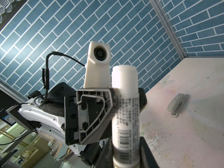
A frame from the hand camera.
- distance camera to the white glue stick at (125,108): 8 cm.
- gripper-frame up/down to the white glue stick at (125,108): Up: 4 cm.
